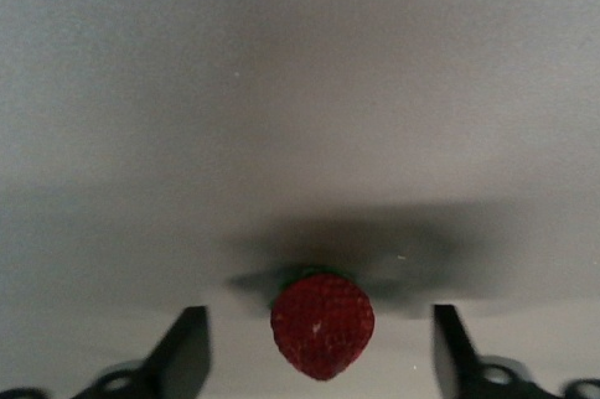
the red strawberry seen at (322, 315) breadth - 2.9 cm
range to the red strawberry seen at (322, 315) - 13.9 cm
